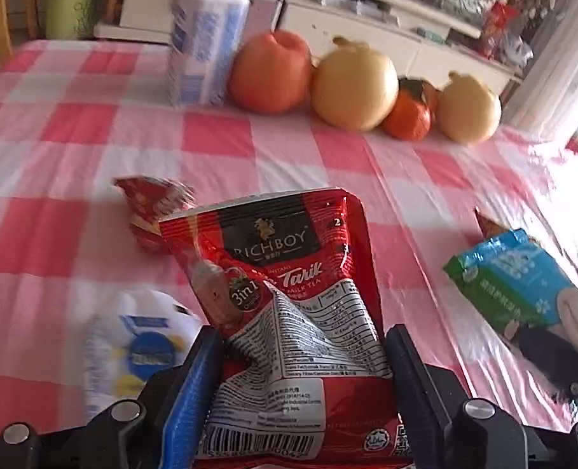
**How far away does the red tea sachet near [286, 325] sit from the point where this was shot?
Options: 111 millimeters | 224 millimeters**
111 millimeters

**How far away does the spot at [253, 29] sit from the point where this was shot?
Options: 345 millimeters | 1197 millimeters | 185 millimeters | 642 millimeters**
1197 millimeters

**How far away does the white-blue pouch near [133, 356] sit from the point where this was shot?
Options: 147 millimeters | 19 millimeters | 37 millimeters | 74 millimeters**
147 millimeters

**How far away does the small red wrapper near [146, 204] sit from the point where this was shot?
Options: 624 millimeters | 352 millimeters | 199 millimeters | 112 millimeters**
199 millimeters

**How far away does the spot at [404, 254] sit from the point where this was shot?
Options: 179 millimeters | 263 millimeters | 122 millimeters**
263 millimeters

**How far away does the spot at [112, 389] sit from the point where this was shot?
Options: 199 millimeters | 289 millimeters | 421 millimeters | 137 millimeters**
137 millimeters

